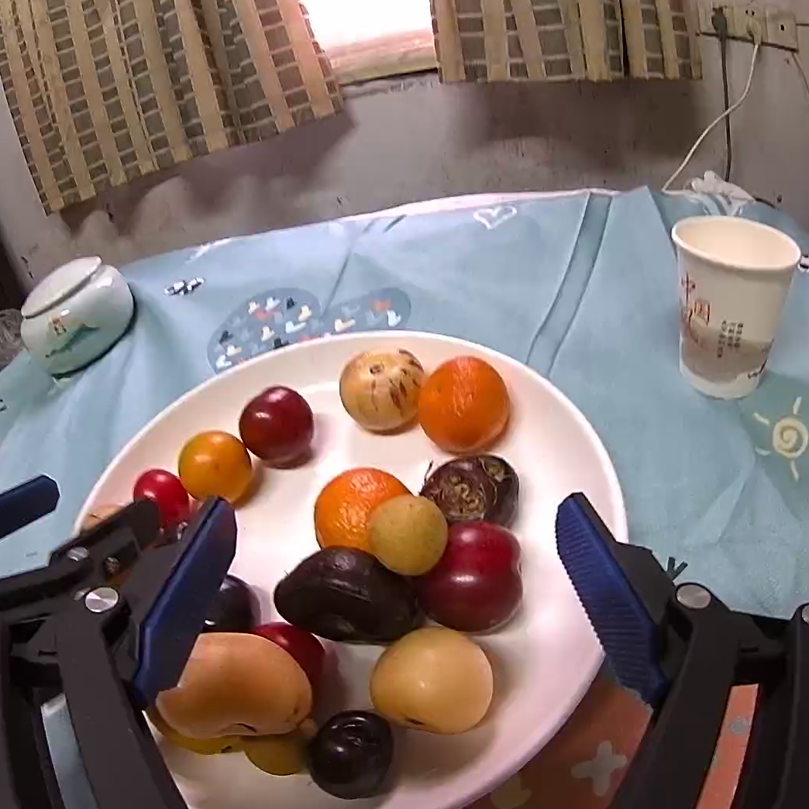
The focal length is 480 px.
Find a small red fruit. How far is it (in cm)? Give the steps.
Position in the image: (278, 422)
Edges: (252, 400), (306, 454)
Size in pixels = √((306 − 252)² + (454 − 400)²) = 76 px
Real size ≈ 4.0 cm
Distance from the camera = focal length × real size / size in pixels = 480 × 4.0 / 76 = 25.3 cm
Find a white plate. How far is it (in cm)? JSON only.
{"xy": [545, 660], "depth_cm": 13.4}
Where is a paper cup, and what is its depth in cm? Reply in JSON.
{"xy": [734, 265], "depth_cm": 17.1}
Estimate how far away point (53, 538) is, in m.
0.236
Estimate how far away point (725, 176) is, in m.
0.744
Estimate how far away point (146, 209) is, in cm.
104.3
